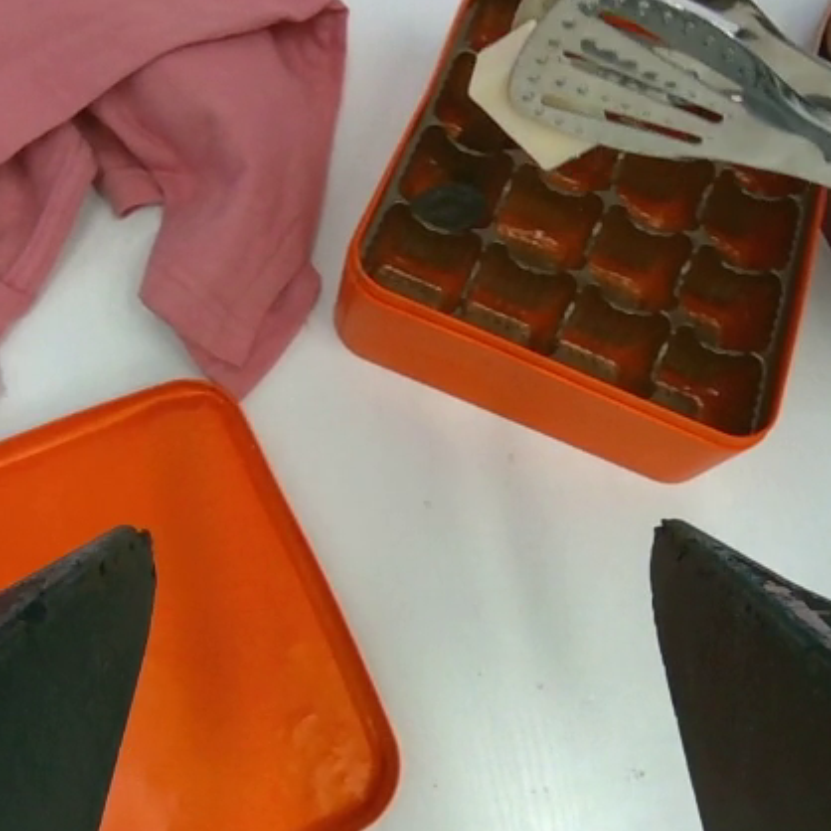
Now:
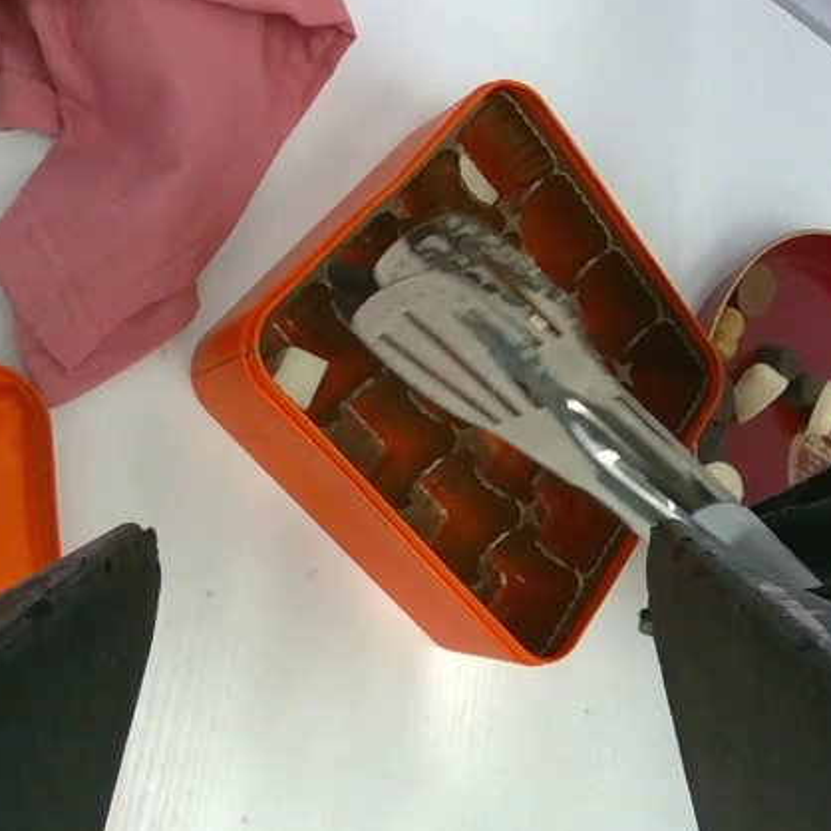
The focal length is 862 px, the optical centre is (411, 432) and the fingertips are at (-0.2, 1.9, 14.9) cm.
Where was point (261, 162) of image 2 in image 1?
[320, 145]
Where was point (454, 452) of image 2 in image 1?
[580, 293]
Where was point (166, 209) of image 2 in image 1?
[252, 205]
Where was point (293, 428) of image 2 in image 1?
[435, 329]
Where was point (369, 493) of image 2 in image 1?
[530, 357]
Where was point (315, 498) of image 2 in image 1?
[482, 389]
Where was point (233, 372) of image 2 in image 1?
[365, 306]
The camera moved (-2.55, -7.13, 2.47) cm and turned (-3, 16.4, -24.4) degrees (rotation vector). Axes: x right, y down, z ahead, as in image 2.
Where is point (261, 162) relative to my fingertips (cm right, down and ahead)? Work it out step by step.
Same point in image 1: (320, 145)
Lens distortion: small
With the camera's turn undone = (320, 145) rotated by (3, -16.4, 24.4) degrees = (210, 11)
Shift in y = 11 - 162 = -151 px
Pixels from centre = 11 - 432 = -421 px
Depth = (focal length × move down - pixels from centre × move ahead) / shift = (862 × (-7.13) - (-421) × 2.47) / (-151) = (-6146.06 - (-1039.87)) / (-151) = -5106.19 / (-151) = 33.8 cm
Right of the camera = (x - centre x) × depth / focal length = (261 - 411) × 33.8 / 862 = -5.9 cm
Down from the camera = (y - centre y) × depth / focal length = (162 - 432) × 33.8 / 862 = -10.6 cm
Offset = (right, down, depth) - fingertips = (-5.9, -10.6, 33.8) - (-0.2, 1.9, 14.9) = (-5.7, -12.5, 18.9) cm
Between the fingers? no
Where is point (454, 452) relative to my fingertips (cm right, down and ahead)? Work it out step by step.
Same point in image 1: (580, 293)
Lens distortion: small
With the camera's turn undone = (580, 293) rotated by (3, -16.4, 24.4) degrees = (390, 281)
Shift in y = 281 - 452 = -171 px
Pixels from centre = 281 - 432 = -151 px
Depth = (focal length × move down - pixels from centre × move ahead) / shift = (862 × (-7.13) - (-151) × 2.47) / (-171) = (-6146.06 - (-372.97)) / (-171) = -5773.09 / (-171) = 33.8 cm
Right of the camera = (x - centre x) × depth / focal length = (454 - 411) × 33.8 / 862 = 1.7 cm
Down from the camera = (y - centre y) × depth / focal length = (452 - 432) × 33.8 / 862 = 0.8 cm
Offset = (right, down, depth) - fingertips = (1.7, 0.8, 33.8) - (-0.2, 1.9, 14.9) = (1.9, -1.1, 18.9) cm
Between the fingers? no
